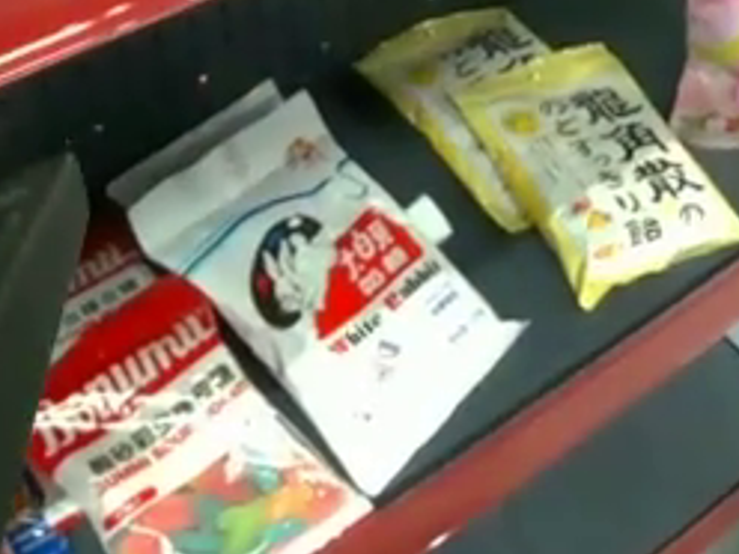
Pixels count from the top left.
| foreground pick, point (335, 489) vs point (475, 177) | Point (335, 489). |
| less depth (point (376, 144) vs point (460, 299)) | Point (460, 299). |
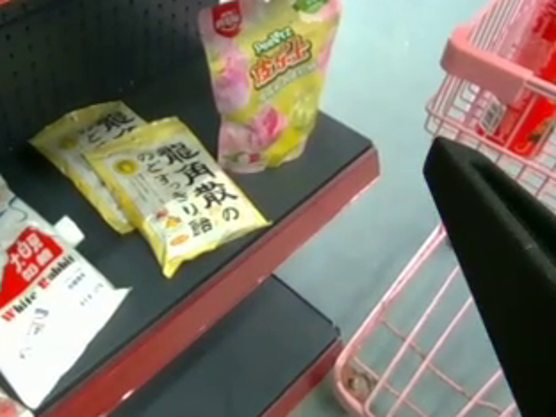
| foreground pick, point (109, 327) vs point (91, 180) | Point (109, 327). |
| less depth (point (353, 416) vs point (330, 125)) | Point (330, 125). |
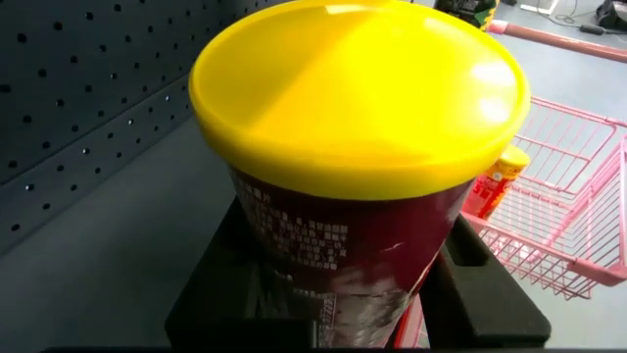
| foreground pick, point (128, 25) vs point (150, 150) | Point (128, 25). |
| less depth (point (136, 185) vs point (25, 32)) | Point (25, 32). |
